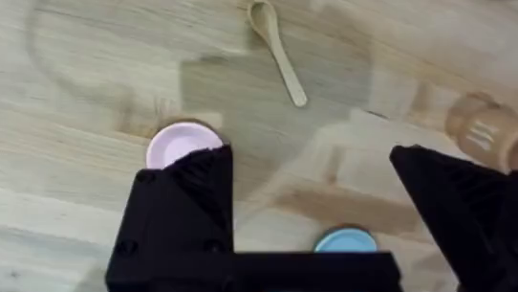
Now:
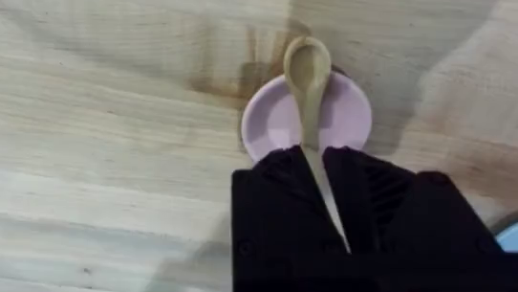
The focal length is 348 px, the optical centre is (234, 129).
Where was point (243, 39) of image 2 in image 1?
[151, 102]
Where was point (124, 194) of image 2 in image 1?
[59, 204]
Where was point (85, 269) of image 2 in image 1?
[13, 273]
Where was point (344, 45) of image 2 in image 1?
[209, 111]
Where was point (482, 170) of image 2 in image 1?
[301, 197]
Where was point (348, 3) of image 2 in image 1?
[210, 88]
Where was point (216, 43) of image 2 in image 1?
[134, 103]
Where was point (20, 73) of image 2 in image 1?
[3, 110]
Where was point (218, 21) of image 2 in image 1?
[136, 91]
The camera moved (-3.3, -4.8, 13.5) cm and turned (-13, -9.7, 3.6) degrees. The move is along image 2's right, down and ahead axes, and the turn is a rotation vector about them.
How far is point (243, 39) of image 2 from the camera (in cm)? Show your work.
In image 1: (151, 102)
Lens distortion: small
Corrected for the turn = (151, 102) rotated by (13, 9.7, -3.6) degrees = (205, 25)
Parallax in x = 205 - 243 = -38 px
Pixels from centre = 205 - 234 = -29 px
Depth = (focal length * move right - pixels from centre * move ahead) / parallax = (348 * (-3.3) - (-29) * 13.5) / (-38) = (-1148.4 - (-391.5)) / (-38) = -756.9 / (-38) = 19.9 cm
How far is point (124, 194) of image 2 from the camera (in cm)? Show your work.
In image 1: (59, 204)
Lens distortion: small
Corrected for the turn = (59, 204) rotated by (13, 9.7, -3.6) degrees = (133, 130)
Parallax in y = 130 - 194 = -64 px
Pixels from centre = 130 - 129 = 1 px
Depth = (focal length * move down - pixels from centre * move ahead) / parallax = (348 * (-4.8) - 1 * 13.5) / (-64) = (-1670.4 - 13.5) / (-64) = -1683.9 / (-64) = 26.3 cm
